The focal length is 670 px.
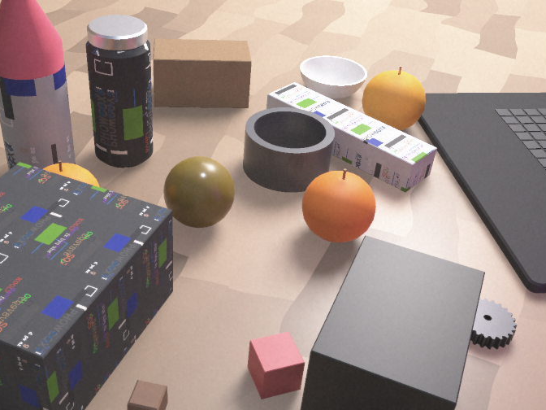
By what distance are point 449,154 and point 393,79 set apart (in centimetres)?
10.7

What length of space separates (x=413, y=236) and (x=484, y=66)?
1.449 feet

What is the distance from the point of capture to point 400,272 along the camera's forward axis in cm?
46.0

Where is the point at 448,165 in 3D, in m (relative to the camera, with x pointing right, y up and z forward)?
(0.194, 0.044, 0.757)

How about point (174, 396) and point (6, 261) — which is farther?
point (174, 396)

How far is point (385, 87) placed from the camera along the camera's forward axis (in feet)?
2.543

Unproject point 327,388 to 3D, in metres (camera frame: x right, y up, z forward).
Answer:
(0.033, -0.111, 0.410)

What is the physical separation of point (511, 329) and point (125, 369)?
1.006 ft

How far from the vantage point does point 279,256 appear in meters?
0.615

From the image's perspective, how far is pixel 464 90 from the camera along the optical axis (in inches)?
36.26

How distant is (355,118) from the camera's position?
76.0 cm

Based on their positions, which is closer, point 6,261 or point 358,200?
point 6,261

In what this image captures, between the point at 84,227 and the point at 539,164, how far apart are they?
0.513 meters

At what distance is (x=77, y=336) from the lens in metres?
0.424

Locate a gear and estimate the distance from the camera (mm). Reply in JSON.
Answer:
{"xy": [492, 325], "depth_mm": 551}

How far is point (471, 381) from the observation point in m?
0.519

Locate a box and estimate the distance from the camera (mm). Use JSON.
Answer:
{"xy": [201, 73], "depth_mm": 798}

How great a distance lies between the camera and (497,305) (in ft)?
1.874
